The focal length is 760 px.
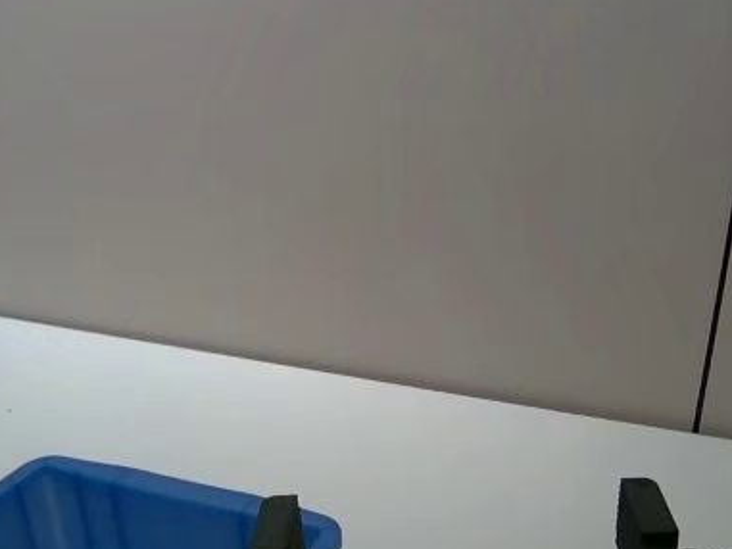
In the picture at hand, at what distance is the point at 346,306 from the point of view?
0.626 m

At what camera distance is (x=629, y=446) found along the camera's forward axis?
526 mm

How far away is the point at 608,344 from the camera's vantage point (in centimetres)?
54.9

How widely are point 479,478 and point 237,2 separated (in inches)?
15.22

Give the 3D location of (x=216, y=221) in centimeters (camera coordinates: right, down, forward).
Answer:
(-12.3, -4.3, 64.6)

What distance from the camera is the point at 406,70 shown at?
0.545m

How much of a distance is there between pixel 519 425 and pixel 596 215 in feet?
0.541

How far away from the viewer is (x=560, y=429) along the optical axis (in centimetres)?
55.1

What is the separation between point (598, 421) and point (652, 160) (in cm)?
19.9

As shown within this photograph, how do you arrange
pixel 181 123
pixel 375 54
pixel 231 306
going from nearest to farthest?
pixel 375 54 → pixel 181 123 → pixel 231 306

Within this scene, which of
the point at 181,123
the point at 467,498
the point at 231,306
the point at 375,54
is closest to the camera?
the point at 467,498

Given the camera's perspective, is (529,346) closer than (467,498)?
No

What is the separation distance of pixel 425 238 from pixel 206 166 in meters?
0.191

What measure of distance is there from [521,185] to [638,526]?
16.23 inches

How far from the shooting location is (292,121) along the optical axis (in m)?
0.591

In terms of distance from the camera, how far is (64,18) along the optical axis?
0.634 meters

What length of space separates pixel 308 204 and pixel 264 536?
0.470 metres

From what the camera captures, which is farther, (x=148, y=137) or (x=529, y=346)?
(x=148, y=137)

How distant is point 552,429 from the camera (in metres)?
0.551

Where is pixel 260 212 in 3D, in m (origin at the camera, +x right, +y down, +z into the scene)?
(-0.084, -0.050, 0.627)

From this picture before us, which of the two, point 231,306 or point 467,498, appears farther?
point 231,306

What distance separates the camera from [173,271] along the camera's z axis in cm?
67.9

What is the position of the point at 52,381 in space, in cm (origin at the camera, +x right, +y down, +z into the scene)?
(-25.5, 8.8, 64.1)
